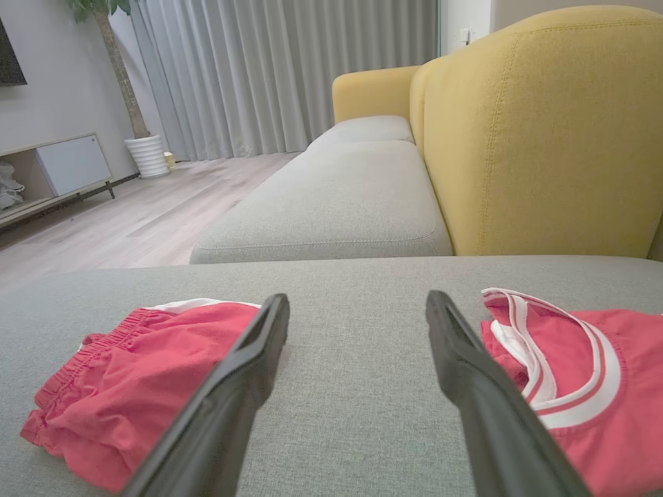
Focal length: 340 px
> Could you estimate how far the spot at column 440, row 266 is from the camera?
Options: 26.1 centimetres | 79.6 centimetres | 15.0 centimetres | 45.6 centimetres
45.6 centimetres
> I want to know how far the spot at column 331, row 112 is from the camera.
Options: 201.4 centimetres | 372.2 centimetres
372.2 centimetres
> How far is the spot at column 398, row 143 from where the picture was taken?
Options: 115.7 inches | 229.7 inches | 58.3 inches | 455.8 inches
58.3 inches
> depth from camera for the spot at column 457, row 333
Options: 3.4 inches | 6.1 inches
3.4 inches
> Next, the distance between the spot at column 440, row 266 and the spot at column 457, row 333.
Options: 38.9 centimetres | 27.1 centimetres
38.9 centimetres
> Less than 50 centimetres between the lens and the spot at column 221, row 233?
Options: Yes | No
No
